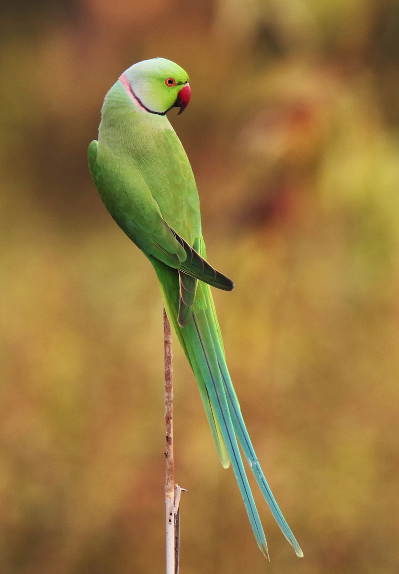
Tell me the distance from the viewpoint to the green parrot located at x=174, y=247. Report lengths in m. About 0.617 m
